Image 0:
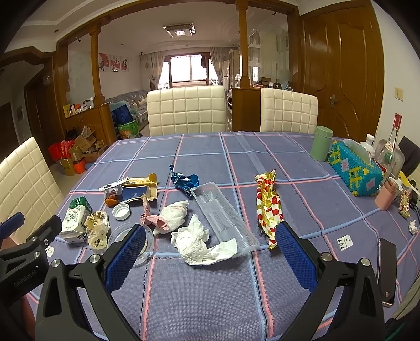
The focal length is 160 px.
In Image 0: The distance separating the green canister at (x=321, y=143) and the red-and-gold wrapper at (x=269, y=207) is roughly 0.340 m.
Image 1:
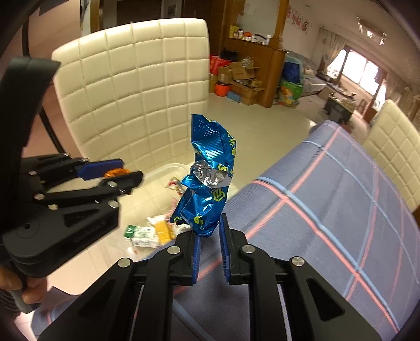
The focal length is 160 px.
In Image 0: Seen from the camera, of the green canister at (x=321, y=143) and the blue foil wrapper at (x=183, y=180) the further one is the green canister.
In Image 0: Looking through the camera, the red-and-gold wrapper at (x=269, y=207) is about 0.279 m away.
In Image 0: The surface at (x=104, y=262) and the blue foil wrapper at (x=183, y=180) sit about 0.272 m from each other.
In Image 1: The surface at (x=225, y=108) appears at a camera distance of 1.850 m.
